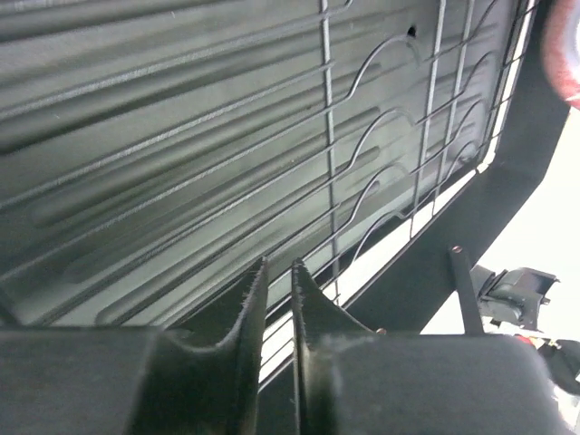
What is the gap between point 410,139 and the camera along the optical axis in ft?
0.94

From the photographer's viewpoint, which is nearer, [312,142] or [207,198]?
[207,198]

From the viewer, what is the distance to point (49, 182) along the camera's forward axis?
126mm

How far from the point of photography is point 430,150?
31.5 cm

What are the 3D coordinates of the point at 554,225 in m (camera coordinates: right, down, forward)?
(0.526, 0.010, 0.711)

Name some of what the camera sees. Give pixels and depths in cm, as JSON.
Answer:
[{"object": "ribbed tray floor", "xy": [180, 136], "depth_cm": 15.4}]

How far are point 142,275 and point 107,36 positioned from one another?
0.337 feet

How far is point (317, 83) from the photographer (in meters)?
0.20

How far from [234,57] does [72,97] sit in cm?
6.8

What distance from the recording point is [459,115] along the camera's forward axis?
325 mm

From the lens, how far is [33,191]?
0.404 ft

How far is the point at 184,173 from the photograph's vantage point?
0.16 meters

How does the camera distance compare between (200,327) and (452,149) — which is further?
(452,149)

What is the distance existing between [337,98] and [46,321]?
185 mm

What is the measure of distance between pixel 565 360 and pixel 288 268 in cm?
43.3

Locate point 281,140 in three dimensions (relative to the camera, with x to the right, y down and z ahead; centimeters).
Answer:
(-0.8, -4.4, 19.5)

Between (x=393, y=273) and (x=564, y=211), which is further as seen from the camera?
(x=564, y=211)

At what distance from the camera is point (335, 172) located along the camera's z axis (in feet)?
0.79
